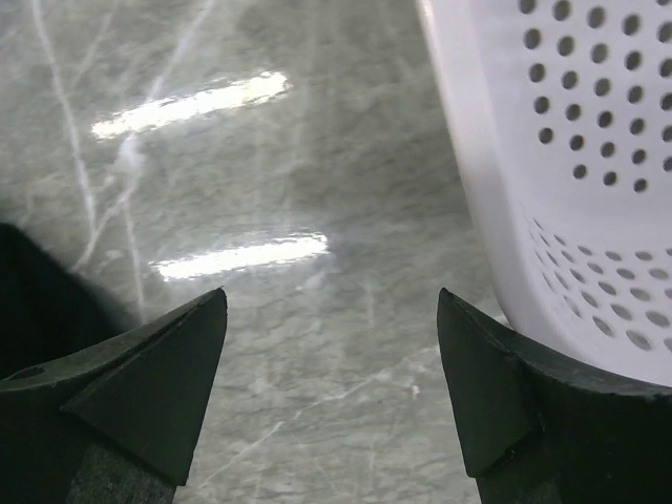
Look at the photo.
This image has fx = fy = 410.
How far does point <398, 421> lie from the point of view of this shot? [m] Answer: 0.235 meters
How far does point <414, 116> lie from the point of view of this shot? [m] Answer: 0.168 meters
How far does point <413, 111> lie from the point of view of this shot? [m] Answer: 0.167 meters
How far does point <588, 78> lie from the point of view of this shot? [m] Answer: 0.150 meters
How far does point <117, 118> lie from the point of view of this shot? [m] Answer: 0.183 meters
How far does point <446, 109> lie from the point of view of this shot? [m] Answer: 0.084 meters
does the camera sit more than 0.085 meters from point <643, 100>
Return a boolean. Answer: True
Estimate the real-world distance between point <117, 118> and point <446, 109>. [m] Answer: 0.160 meters
